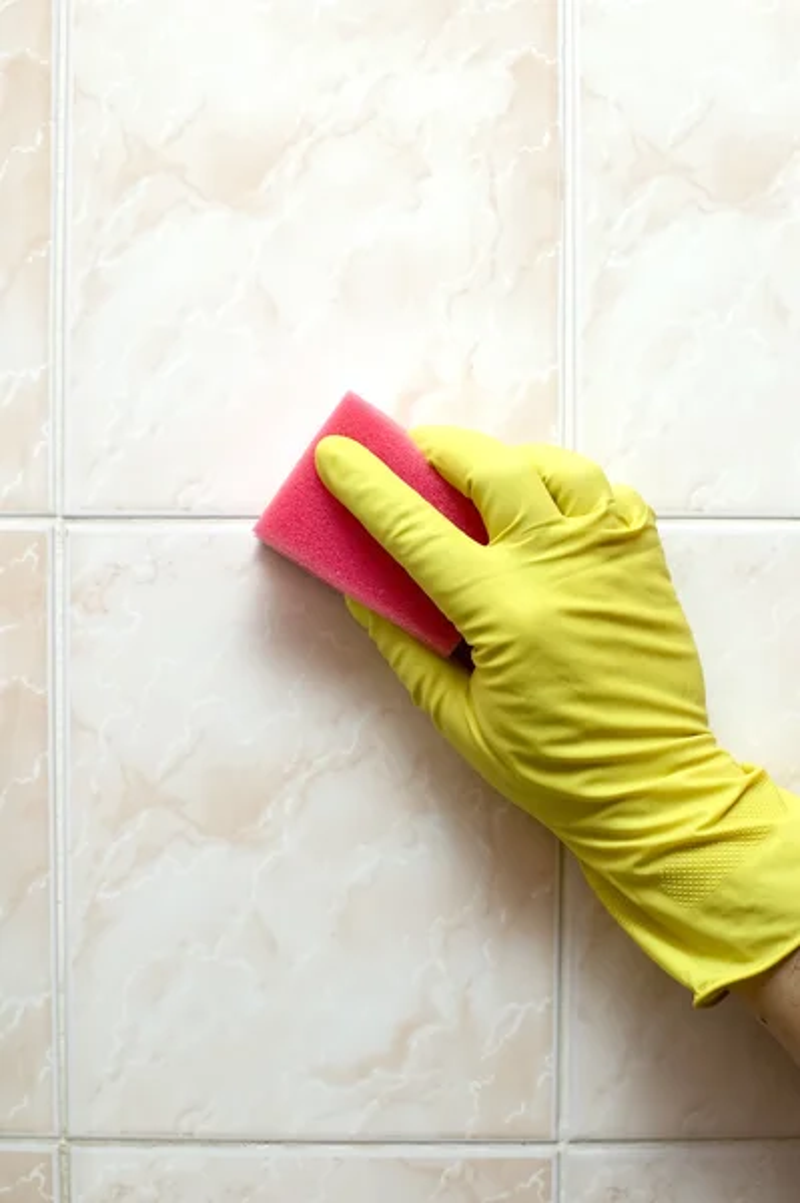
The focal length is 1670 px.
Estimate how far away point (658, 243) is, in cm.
67.4
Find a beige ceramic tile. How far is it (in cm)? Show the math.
Position in the image: (285, 873)
Endpoints: (117, 530), (430, 1137)
Apparent size = sqrt((430 - 117)^2 + (1137 - 530)^2) = 683 px
True size ≈ 27.7 cm
Distance = focal length * true size / apparent size = 1670 * 27.7 / 683 = 67.7 cm
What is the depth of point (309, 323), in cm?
67.1
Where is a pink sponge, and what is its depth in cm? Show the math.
Position in the image: (349, 540)
Endpoints: (319, 432), (442, 654)
Apparent size = sqrt((442 - 319)^2 + (654 - 432)^2) = 254 px
True size ≈ 9.8 cm
Distance = focal length * true size / apparent size = 1670 * 9.8 / 254 = 64.4 cm
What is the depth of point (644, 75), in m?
0.671
